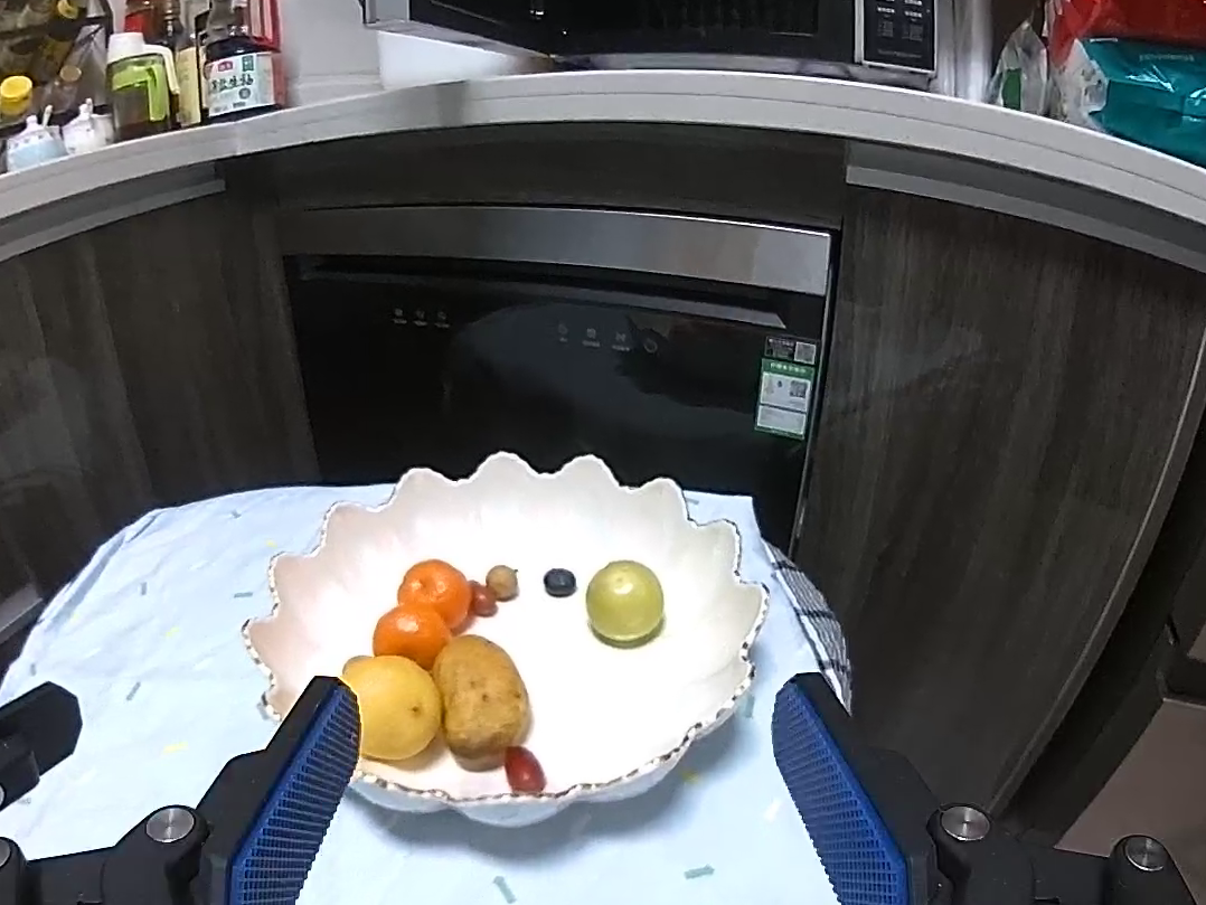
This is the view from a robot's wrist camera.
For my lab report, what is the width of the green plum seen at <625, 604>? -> About 0.046 m.
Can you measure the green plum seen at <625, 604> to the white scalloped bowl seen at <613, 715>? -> Best guess: 0.066 m.
